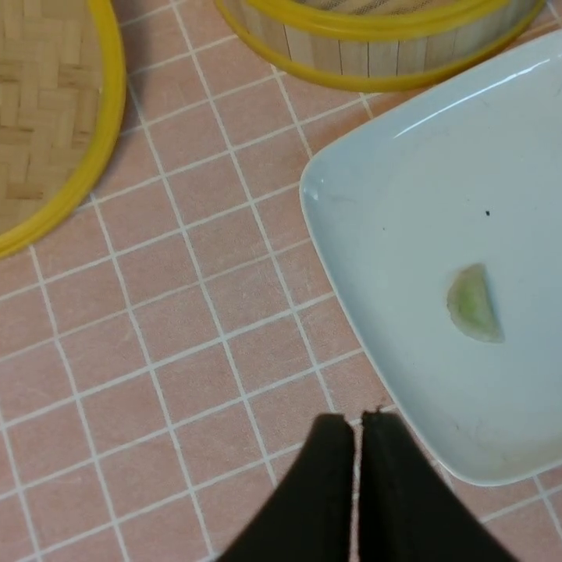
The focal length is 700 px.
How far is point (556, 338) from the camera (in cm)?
42.4
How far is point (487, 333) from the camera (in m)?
0.425
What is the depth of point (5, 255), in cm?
45.4
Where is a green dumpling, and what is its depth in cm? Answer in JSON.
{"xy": [467, 301], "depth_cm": 42.7}
